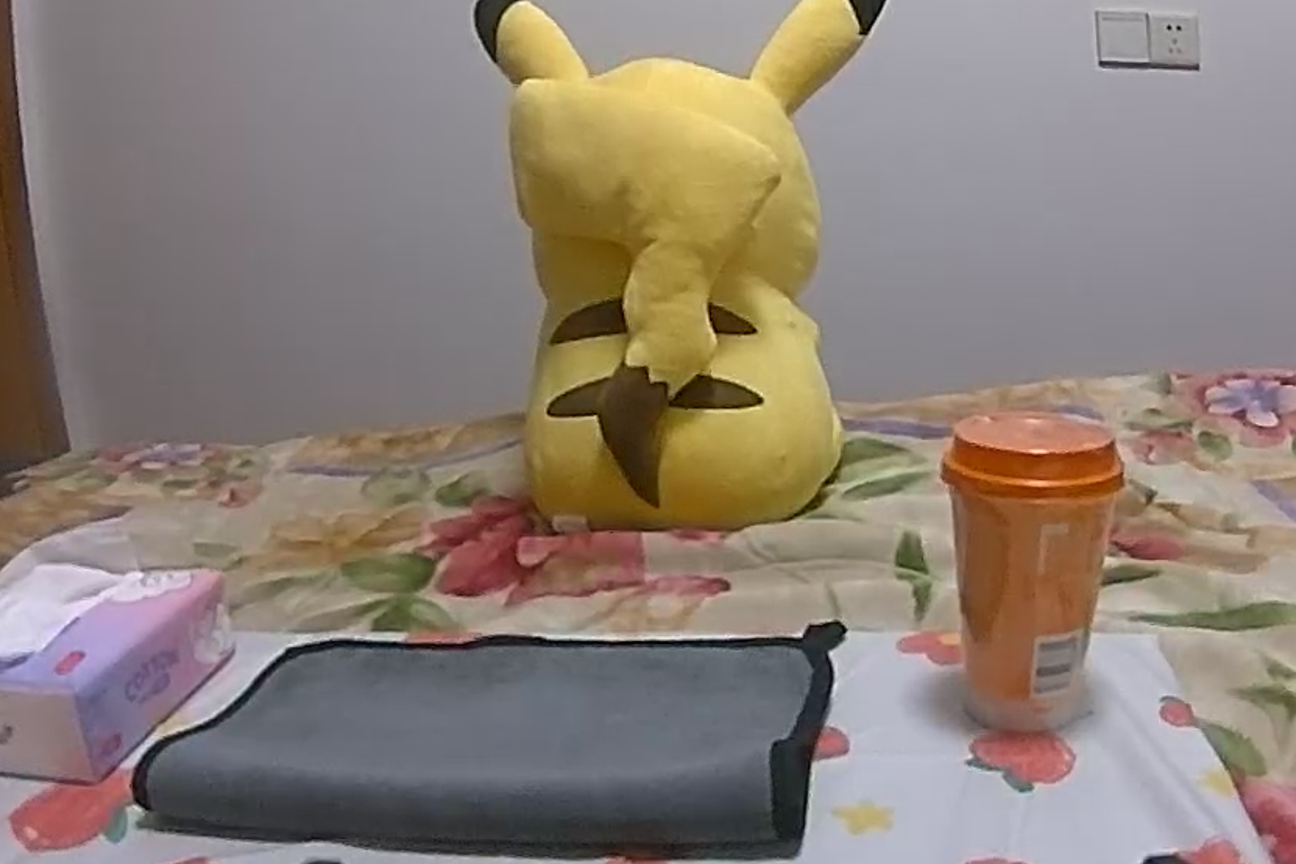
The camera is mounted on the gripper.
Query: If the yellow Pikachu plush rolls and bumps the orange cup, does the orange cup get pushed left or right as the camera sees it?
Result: right
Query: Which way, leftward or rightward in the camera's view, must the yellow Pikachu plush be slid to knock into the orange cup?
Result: rightward
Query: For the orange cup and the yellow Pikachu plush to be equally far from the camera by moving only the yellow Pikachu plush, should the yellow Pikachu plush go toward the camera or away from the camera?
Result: toward the camera
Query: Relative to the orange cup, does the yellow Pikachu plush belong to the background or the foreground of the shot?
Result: the background
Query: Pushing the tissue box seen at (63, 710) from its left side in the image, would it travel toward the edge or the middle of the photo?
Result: the middle
